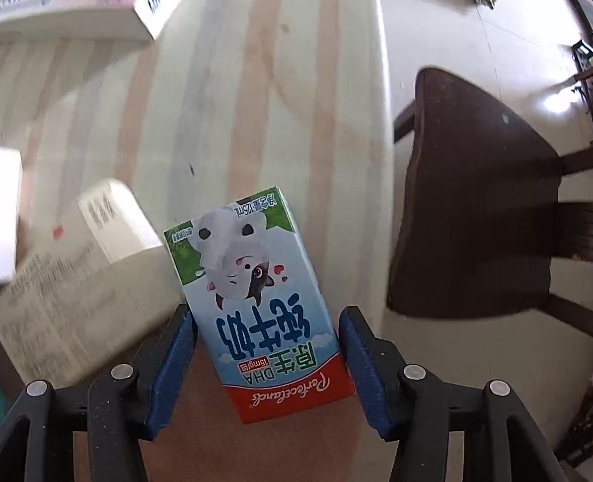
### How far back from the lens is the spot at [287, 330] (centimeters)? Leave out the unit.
10.2

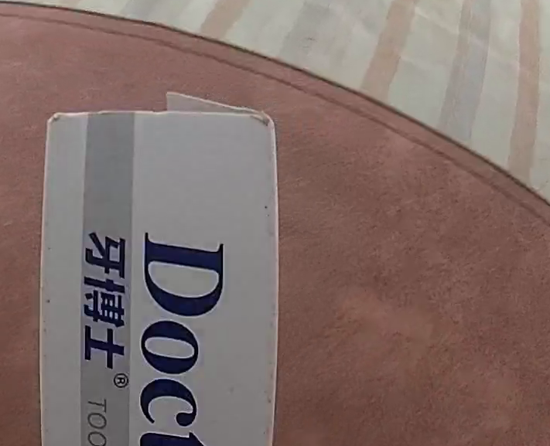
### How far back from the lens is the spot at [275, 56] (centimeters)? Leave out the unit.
23.5

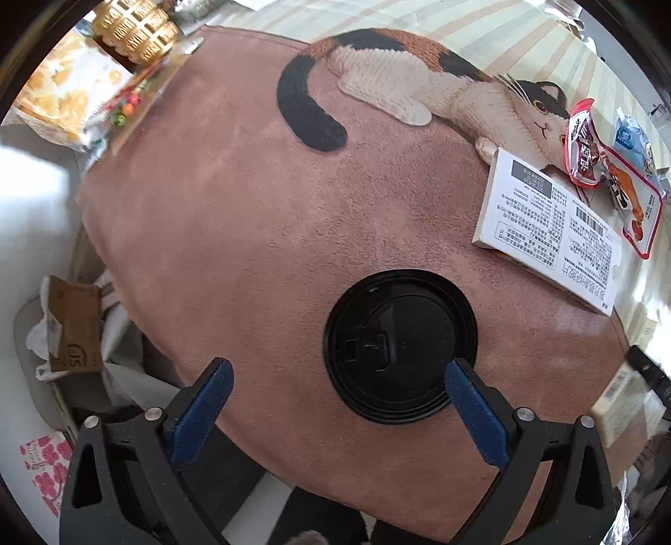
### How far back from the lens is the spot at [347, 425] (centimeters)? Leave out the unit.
14.0

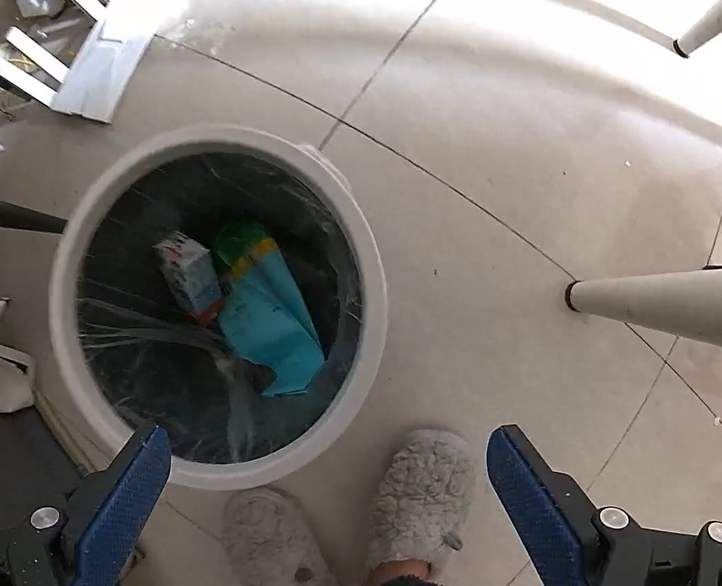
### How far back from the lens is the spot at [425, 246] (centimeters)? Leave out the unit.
51.7

